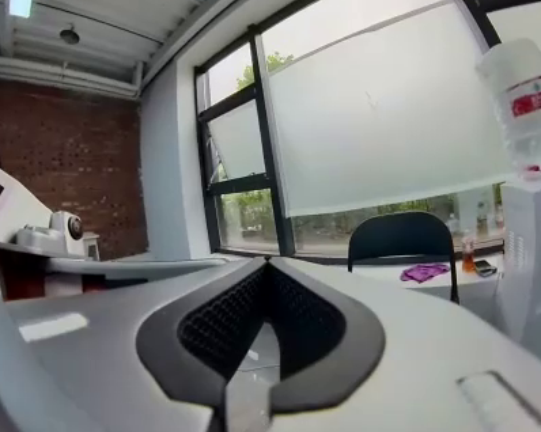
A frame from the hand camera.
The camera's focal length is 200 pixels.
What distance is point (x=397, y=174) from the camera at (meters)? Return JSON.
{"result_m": 1.083}

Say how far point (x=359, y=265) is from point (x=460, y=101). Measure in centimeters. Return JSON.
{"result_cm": 114.9}

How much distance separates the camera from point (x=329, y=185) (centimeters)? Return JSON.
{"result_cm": 136.4}

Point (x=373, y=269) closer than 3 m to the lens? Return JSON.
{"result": true}

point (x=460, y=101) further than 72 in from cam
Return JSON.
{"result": false}

